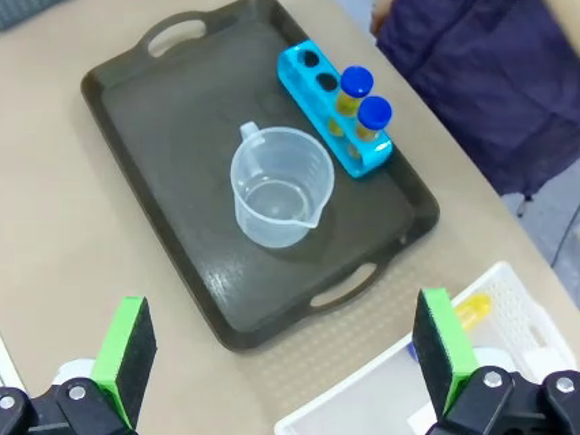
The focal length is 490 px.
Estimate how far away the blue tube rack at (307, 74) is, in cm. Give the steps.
True size ≈ 17.4 cm
Edges: (290, 48), (377, 166)
Size in the image = √((377 − 290)² + (166 − 48)²) = 147 px
Depth = focal length × true size ÷ size in the image = 490 × 17.4 ÷ 147 = 58.0 cm
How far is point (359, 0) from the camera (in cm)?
187.6
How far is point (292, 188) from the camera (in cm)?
56.4
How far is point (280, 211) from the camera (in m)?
0.553
